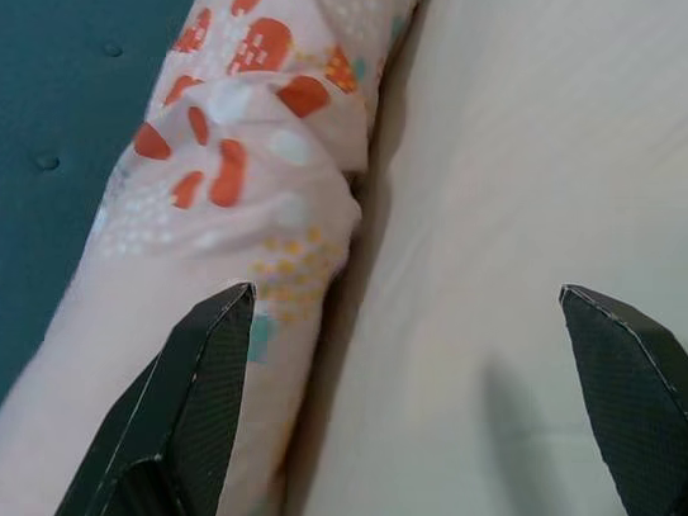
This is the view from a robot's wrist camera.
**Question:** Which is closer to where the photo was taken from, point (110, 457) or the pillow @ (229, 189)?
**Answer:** Point (110, 457)

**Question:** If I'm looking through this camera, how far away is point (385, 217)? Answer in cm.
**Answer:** 37.8 centimetres

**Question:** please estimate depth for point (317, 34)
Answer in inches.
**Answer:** 14.6 inches

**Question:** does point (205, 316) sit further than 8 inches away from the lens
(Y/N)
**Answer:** N

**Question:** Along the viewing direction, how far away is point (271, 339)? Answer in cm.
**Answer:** 32.2 centimetres

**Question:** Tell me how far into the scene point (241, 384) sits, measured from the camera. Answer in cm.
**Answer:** 10.3 centimetres

